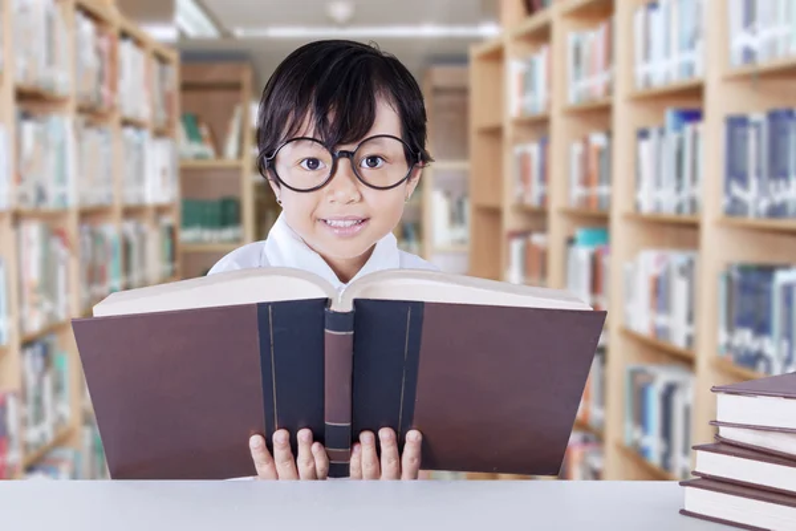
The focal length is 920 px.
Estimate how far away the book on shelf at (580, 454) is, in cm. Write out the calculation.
Opposite edges: (580, 430), (580, 480)
True span ≈ 18.8 cm
Span in pixels = 480 − 430 = 50 px
Distance from the camera = focal length × true span ÷ span in pixels = 920 × 18.8 ÷ 50 = 345.9 cm
